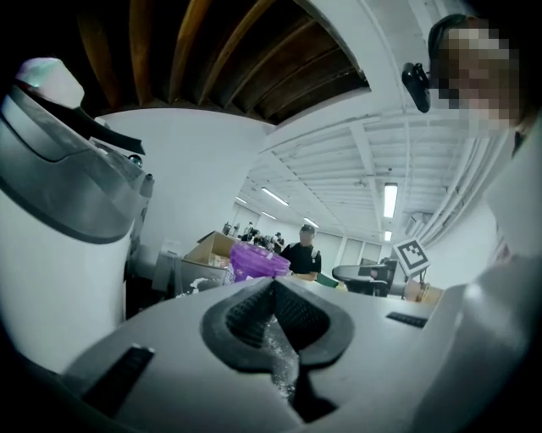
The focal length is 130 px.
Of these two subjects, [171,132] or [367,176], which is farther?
[367,176]

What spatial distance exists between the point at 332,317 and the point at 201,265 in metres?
0.521

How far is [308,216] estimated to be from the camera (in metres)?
4.970

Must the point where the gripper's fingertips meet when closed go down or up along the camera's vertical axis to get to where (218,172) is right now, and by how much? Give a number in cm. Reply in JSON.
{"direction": "up", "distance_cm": 52.8}

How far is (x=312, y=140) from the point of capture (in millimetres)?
1802

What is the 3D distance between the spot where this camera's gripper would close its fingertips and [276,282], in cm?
1.2

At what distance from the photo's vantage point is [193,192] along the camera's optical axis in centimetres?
120.7

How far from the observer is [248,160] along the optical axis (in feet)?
5.139

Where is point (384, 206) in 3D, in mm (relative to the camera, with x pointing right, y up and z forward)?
(2448, 169, 2257)

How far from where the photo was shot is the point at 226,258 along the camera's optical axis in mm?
1006

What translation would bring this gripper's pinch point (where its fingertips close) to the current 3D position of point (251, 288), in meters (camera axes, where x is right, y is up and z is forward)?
(-0.023, -0.002, -0.023)

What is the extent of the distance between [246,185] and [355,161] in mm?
3286

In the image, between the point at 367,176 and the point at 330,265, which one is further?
the point at 330,265

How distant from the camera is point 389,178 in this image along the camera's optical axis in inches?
60.33

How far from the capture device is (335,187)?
2741mm

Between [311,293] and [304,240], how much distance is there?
5.012 feet

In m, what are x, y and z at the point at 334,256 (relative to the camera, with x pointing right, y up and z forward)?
(2.502, -1.697, 4.694)

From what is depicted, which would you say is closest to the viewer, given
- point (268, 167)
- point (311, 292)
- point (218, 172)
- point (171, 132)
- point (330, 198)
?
point (311, 292)

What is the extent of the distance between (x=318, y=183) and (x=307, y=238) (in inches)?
73.22

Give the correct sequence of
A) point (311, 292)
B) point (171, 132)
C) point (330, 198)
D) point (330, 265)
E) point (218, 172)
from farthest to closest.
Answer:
point (330, 265), point (330, 198), point (218, 172), point (171, 132), point (311, 292)

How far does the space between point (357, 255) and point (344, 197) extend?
296.6cm

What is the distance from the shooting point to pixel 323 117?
3.654ft

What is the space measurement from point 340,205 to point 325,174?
4.724ft

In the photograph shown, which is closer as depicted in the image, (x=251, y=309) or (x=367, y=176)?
(x=251, y=309)

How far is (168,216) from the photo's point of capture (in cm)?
106.2

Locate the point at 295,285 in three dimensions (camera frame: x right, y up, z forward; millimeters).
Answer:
(18, -55, 90)

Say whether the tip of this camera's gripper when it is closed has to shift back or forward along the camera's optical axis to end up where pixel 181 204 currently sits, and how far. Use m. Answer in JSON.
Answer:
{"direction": "forward", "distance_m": 1.034}
